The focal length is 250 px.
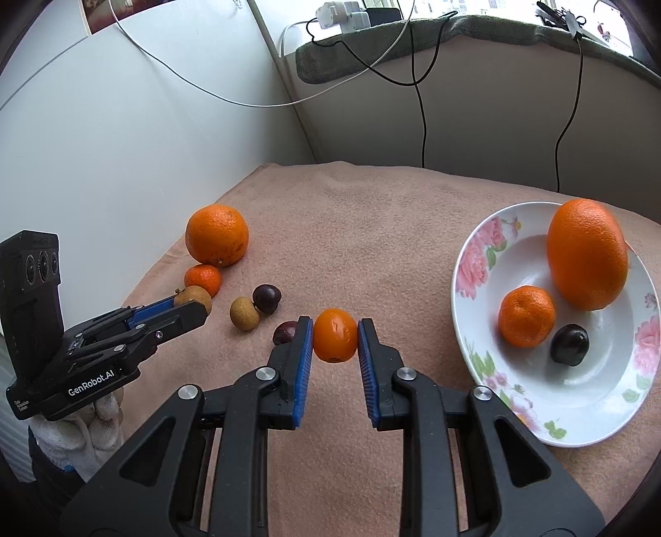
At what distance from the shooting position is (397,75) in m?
0.311

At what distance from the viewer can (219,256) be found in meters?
0.250

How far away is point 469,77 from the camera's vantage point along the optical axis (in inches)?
9.91

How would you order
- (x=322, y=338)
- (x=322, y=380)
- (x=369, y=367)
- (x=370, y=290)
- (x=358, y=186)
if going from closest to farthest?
(x=369, y=367) → (x=322, y=338) → (x=322, y=380) → (x=370, y=290) → (x=358, y=186)

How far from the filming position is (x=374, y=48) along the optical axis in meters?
0.291

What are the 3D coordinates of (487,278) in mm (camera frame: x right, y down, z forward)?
(102, 11, 145)

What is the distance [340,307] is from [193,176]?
317mm

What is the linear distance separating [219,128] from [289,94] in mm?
185

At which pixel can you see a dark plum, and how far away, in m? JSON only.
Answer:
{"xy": [267, 298], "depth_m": 0.203}

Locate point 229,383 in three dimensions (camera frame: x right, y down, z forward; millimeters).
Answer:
(-79, 95, 170)

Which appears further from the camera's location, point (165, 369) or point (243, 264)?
point (243, 264)

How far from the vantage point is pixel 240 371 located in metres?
0.176

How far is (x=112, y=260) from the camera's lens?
257mm

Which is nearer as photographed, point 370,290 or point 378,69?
point 370,290

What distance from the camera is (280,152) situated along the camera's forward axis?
47.6 cm

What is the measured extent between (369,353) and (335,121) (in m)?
0.468

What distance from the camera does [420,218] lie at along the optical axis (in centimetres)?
22.9
